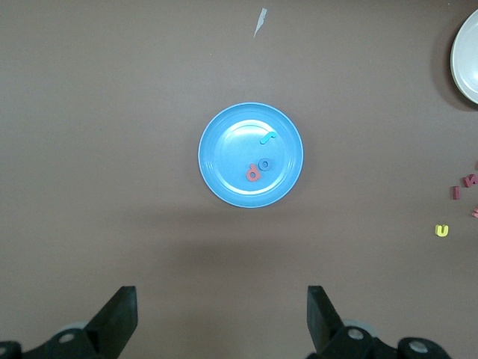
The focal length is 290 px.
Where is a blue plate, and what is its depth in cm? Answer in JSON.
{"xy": [251, 151], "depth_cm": 56.3}
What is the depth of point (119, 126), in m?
0.55
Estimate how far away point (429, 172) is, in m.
0.59
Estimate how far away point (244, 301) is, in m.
0.61
